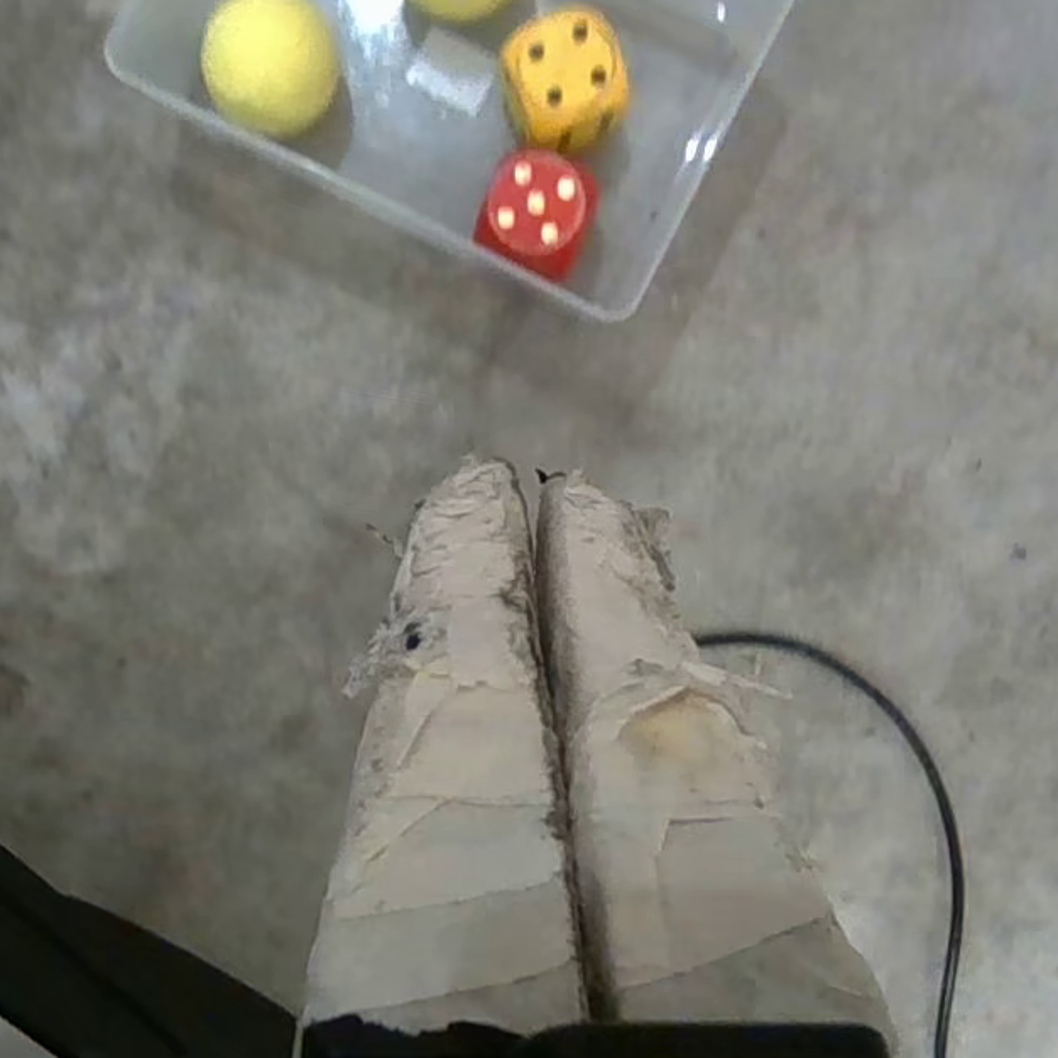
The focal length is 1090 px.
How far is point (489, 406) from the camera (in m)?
0.56
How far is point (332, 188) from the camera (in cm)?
54.8
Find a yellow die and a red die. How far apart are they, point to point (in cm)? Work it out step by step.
Yellow die: at (561, 61), depth ≈ 49.2 cm
Red die: at (539, 205), depth ≈ 49.7 cm
Offset in the image plane ≈ 6.5 cm
Depth offset = 49.7 − 49.2 = 0.5 cm
Straight-line distance = √(offset in the image plane² + depth offset²) = √(6.5² + 0.5²) = 6.5 cm
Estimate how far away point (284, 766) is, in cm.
57.3
